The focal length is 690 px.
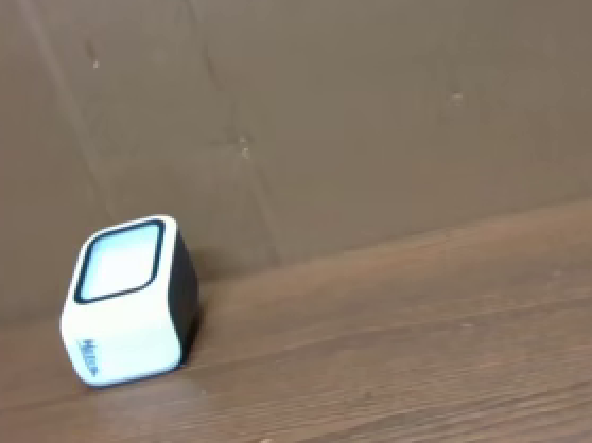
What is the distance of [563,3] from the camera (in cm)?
54.4

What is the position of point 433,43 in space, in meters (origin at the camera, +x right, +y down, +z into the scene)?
(0.115, -0.146, 0.573)

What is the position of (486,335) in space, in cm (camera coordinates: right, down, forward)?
(12.9, 7.7, 45.3)

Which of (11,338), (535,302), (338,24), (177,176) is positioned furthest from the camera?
(11,338)

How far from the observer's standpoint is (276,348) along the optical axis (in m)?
0.524

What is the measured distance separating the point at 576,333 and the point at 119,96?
43.6 cm

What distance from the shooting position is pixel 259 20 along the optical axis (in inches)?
23.19

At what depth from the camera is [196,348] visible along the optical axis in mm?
565

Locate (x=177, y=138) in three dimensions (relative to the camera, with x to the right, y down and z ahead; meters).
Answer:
(-0.107, -0.074, 0.642)

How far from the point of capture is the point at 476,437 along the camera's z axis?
36.7 cm

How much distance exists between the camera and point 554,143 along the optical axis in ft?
1.921

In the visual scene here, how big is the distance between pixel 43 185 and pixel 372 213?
0.319 metres

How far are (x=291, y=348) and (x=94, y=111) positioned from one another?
0.966 ft

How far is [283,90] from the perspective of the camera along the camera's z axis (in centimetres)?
60.8

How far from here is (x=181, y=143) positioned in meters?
0.642

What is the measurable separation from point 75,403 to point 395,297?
0.264 m

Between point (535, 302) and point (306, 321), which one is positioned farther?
point (306, 321)

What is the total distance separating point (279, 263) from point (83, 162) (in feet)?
0.680

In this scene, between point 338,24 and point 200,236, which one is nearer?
point 338,24

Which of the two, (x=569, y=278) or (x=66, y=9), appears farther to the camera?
(x=66, y=9)

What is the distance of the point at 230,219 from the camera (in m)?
0.664

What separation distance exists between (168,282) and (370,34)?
0.261 meters

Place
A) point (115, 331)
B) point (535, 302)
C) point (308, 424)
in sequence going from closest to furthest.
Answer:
point (308, 424), point (535, 302), point (115, 331)
